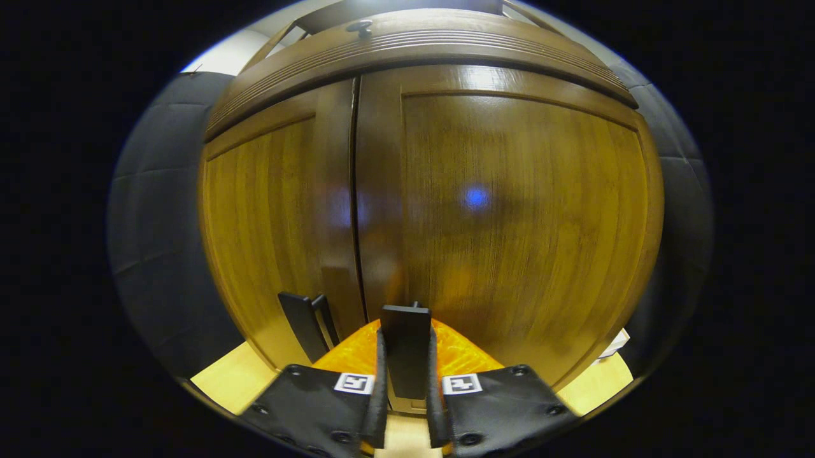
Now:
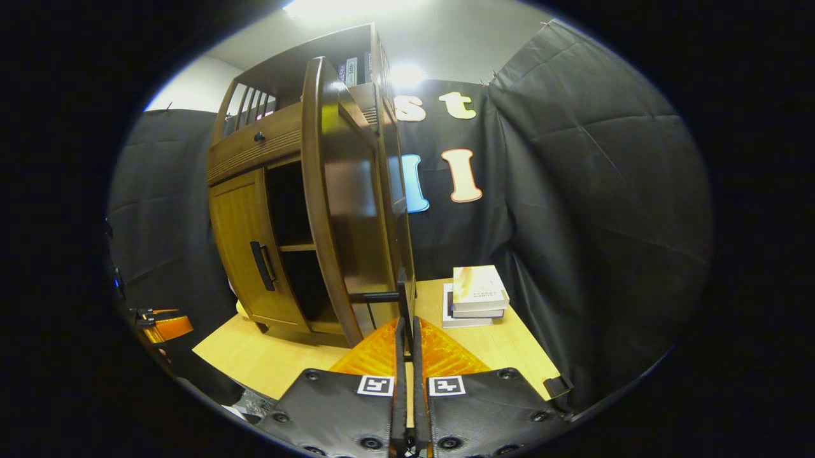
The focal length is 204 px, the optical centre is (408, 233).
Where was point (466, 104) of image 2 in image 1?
hidden
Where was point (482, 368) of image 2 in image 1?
on the gripper
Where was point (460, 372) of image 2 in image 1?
on the gripper
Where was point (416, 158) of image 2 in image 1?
hidden
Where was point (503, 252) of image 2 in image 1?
hidden
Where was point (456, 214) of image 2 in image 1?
hidden
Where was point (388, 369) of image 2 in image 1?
on the gripper
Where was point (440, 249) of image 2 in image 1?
hidden
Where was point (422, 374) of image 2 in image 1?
on the gripper
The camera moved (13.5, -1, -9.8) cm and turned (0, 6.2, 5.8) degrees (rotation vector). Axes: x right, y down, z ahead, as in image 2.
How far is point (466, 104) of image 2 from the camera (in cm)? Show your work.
Same point in image 1: hidden, so can't triangulate
Estimated depth ≈ 75.5 cm
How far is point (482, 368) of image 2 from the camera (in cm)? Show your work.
Same point in image 1: it moves with the camera, so can't triangulate
Estimated depth ≈ 7.0 cm
